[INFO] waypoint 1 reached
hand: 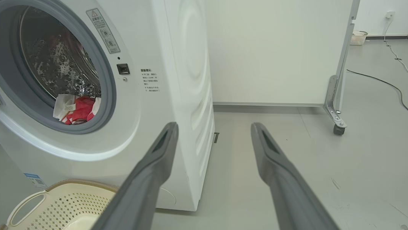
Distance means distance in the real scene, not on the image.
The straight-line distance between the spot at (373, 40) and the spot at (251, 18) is 241.4cm.
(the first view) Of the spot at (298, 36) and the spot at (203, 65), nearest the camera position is the spot at (203, 65).
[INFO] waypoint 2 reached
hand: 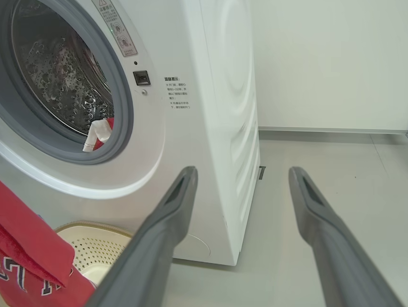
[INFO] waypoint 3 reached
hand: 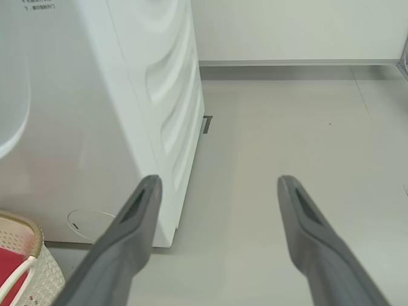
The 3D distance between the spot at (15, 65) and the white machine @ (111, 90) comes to 10.6cm.
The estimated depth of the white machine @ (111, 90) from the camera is 29.9cm.
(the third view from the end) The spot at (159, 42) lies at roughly 30.4cm from the camera.
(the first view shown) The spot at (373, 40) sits 216.8cm from the camera.
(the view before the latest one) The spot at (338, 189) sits 70.7cm from the camera.
